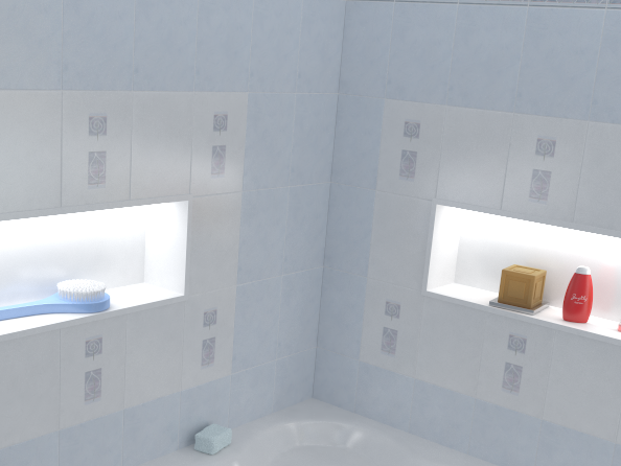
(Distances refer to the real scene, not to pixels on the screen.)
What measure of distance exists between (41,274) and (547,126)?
166 centimetres

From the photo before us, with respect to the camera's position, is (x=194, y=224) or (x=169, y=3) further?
(x=194, y=224)

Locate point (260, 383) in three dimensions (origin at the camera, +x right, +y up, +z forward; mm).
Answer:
(-187, -570, 3464)

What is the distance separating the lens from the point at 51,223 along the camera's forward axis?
281 cm

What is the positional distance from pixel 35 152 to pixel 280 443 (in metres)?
1.51

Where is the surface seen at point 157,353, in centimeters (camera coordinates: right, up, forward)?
(-50, -39, 300)

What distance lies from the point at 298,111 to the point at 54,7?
1093 millimetres

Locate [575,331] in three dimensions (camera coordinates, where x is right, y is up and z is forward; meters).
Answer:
(0.86, -0.32, 3.02)

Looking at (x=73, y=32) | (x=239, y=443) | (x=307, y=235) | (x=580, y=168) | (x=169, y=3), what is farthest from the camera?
(x=307, y=235)

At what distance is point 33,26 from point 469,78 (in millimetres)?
1459

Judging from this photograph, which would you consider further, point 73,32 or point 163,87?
point 163,87

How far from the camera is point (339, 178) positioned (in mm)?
3554

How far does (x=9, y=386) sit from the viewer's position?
2555 millimetres

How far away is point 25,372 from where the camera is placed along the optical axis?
8.50 feet

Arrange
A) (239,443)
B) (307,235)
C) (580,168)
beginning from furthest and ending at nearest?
(307,235)
(239,443)
(580,168)

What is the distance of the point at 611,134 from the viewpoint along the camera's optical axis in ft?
9.52

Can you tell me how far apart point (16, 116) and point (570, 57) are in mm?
1680

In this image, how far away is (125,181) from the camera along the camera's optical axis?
2.77m

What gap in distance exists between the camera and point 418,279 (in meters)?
3.38

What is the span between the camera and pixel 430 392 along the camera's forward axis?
3.40 m

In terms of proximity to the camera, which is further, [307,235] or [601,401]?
[307,235]

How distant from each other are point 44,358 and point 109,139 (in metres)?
0.66

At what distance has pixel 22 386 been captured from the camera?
2589 millimetres
